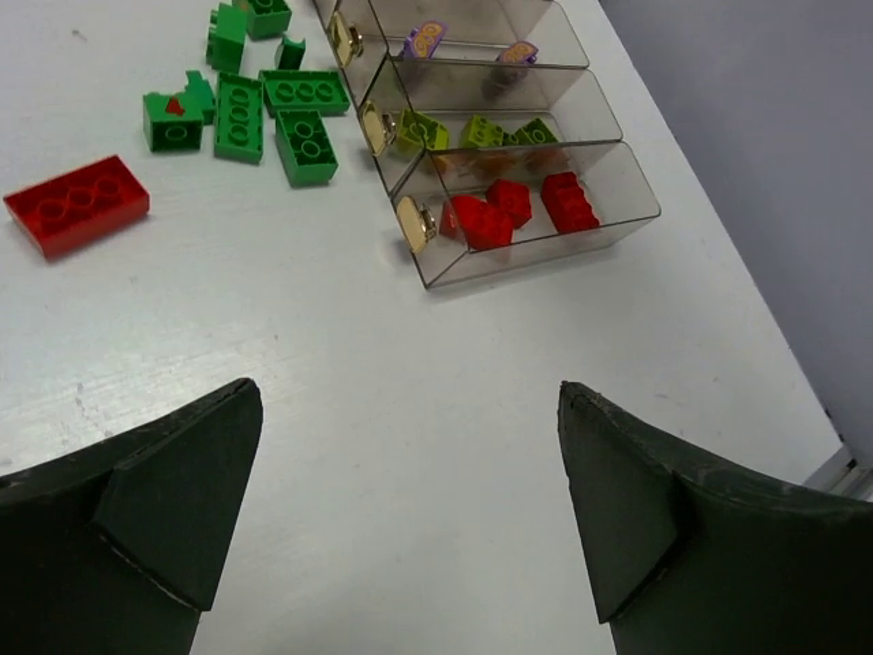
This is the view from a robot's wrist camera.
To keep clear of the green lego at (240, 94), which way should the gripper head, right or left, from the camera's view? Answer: right
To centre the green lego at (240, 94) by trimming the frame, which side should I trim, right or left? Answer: right
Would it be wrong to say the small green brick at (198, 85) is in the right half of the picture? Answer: yes
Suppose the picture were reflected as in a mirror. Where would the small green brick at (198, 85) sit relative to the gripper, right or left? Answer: right
